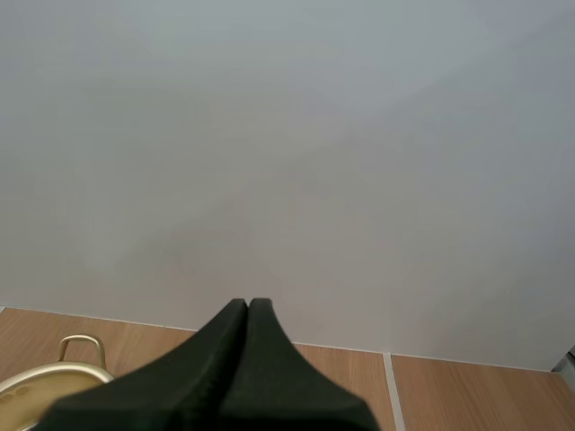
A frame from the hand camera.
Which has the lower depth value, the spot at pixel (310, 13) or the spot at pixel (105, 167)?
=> The spot at pixel (310, 13)
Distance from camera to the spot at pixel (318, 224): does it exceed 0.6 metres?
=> No
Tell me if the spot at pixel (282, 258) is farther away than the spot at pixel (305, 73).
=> Yes
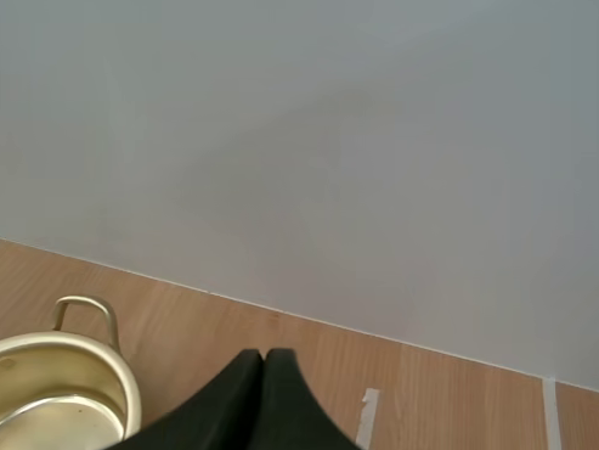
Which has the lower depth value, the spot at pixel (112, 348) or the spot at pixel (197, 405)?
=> The spot at pixel (197, 405)
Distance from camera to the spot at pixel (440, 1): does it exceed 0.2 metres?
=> Yes
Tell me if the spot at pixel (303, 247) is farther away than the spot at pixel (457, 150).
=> Yes
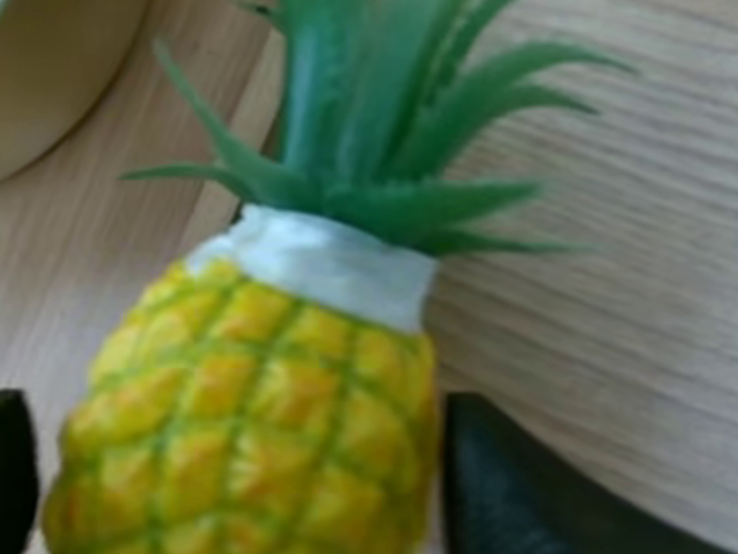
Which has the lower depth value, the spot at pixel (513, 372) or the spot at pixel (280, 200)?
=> The spot at pixel (280, 200)
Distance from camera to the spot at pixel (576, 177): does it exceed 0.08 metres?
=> Yes
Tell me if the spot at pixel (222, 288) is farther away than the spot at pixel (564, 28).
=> No
